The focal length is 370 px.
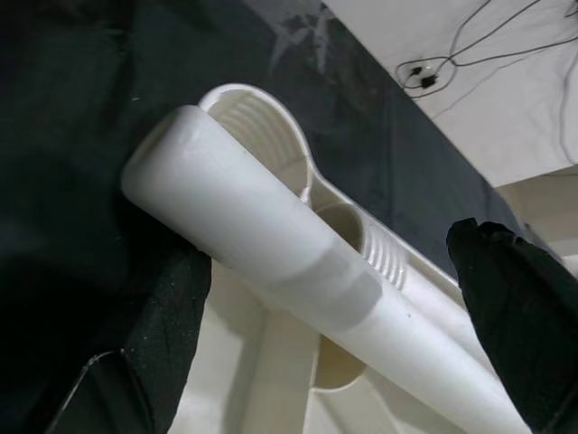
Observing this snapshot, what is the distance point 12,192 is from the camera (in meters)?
0.10

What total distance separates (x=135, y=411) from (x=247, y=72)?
0.560ft

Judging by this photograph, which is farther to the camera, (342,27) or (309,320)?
(342,27)

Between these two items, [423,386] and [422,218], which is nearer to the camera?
[423,386]

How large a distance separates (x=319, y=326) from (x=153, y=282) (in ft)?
0.18

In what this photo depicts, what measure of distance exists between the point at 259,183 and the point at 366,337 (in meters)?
0.06

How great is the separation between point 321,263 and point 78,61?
11.0 centimetres

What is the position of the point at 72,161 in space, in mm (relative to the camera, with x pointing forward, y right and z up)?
(117, -71, 17)

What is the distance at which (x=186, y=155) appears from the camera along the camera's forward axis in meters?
0.07

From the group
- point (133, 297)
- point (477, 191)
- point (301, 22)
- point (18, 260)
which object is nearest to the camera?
point (133, 297)

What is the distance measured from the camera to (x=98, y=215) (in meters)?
0.12

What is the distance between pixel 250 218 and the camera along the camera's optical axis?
0.09 meters

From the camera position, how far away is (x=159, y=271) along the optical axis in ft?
0.23

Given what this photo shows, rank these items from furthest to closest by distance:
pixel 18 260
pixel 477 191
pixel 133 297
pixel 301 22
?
pixel 477 191 > pixel 301 22 > pixel 18 260 > pixel 133 297

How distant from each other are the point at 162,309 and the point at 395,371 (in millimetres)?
88

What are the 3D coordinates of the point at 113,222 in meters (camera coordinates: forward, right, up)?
(0.121, -0.059, -0.003)

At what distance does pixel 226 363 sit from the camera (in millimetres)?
133

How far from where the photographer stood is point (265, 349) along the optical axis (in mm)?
145

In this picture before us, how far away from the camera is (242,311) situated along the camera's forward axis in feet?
0.47

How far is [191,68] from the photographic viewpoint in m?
0.16

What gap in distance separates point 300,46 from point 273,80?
4.6cm

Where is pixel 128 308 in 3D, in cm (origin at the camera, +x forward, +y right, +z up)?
(6.3, -2.8, -1.6)

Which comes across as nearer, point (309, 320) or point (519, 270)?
point (519, 270)
